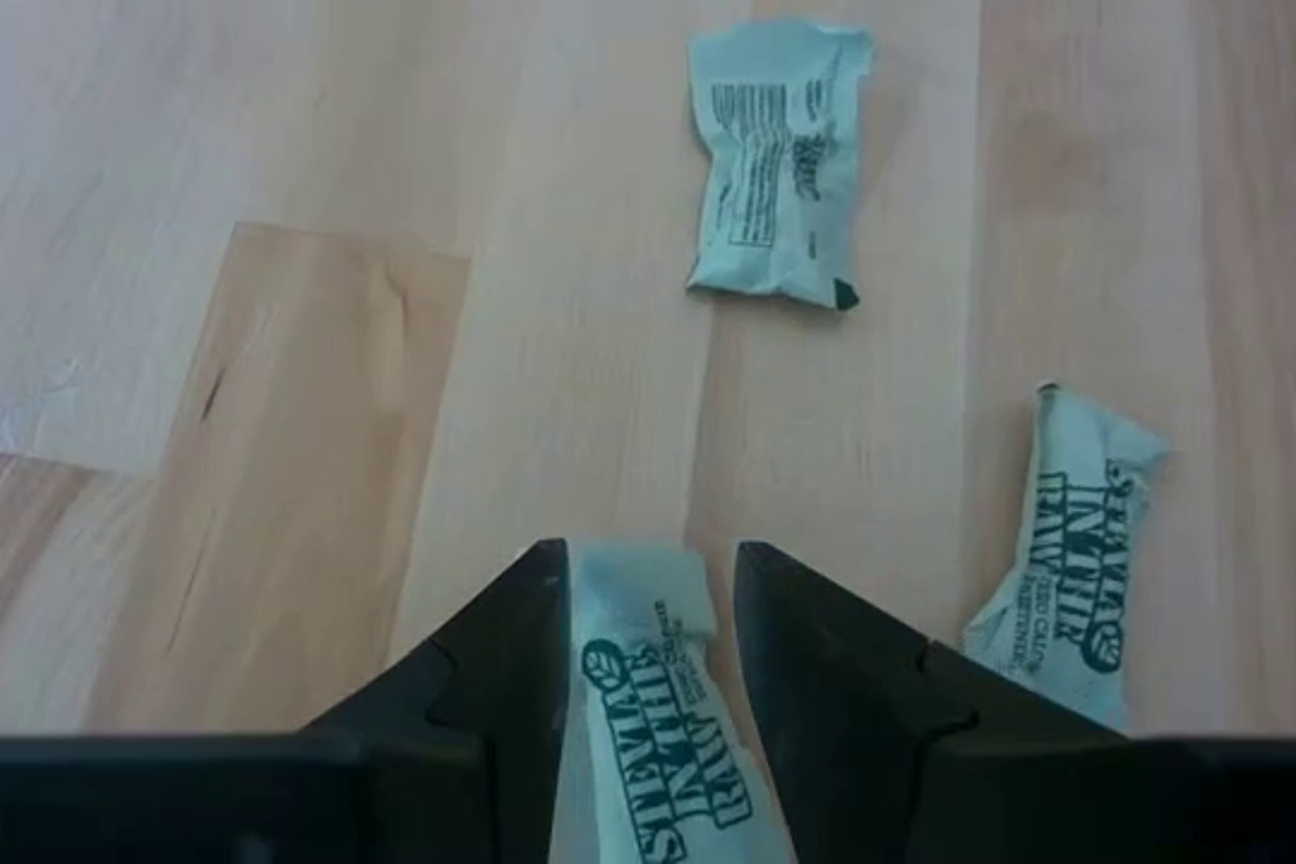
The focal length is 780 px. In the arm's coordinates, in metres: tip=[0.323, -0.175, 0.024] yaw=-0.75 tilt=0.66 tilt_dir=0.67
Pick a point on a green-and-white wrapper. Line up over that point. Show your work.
Green-and-white wrapper: pixel (656, 735)
Spot straight below the gripper: (641, 584)
Error right in the picture ≈ 0.002 m
Error up in the picture ≈ -0.023 m
Picture right, in the arm's axes = (cos(yaw), sin(yaw)) = (cos(-0.75), sin(-0.75)) = (0.732, -0.682)
Picture up, in the arm's axes = (-sin(yaw), cos(yaw)) = (0.682, 0.732)
Move = error right × picture right + error up × picture up = 0.002 × (0.732, -0.682) + (-0.023) × (0.682, 0.732) = (-0.014, -0.018) m
New position = tip + move = (0.323, -0.175) + (-0.014, -0.018) = (0.309, -0.193) m
Distance to move = √((-0.014)² + (-0.018)²) = 0.023 m
Already lined up (within 0.02 m)? 0.023 ≥ 0.02, so no
